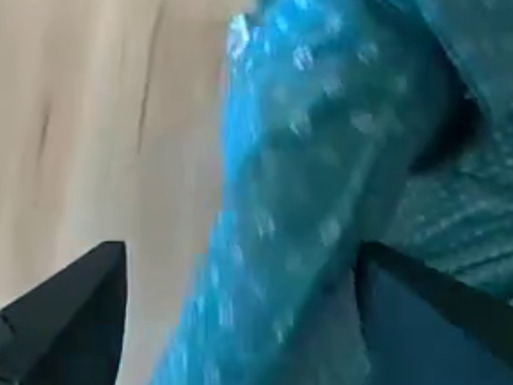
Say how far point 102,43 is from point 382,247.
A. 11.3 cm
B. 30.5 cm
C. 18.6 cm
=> B. 30.5 cm
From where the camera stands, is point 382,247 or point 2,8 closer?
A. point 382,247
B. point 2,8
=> A. point 382,247
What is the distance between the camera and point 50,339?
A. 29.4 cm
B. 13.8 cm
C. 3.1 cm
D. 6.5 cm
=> D. 6.5 cm
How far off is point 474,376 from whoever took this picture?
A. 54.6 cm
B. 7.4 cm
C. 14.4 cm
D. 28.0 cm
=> B. 7.4 cm
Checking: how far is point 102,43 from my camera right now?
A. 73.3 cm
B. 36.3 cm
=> B. 36.3 cm
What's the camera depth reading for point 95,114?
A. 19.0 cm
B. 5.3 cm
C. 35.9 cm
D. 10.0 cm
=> C. 35.9 cm
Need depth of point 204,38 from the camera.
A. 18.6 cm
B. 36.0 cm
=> B. 36.0 cm
